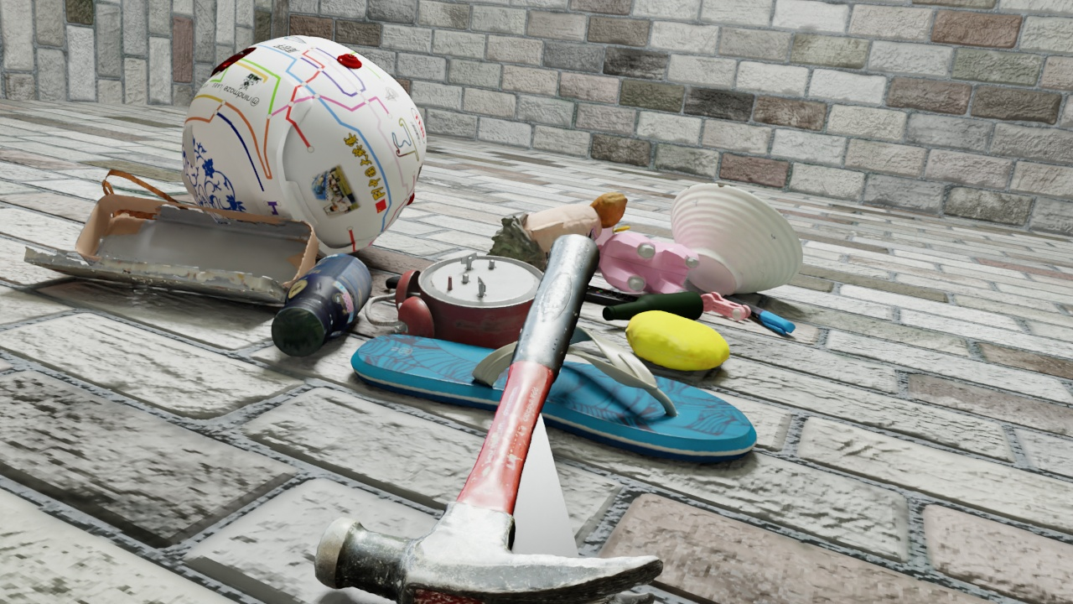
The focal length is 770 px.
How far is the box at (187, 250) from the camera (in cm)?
69.5
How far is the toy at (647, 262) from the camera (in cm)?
90.8
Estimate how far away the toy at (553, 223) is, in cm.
88.0
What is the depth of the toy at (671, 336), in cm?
68.4
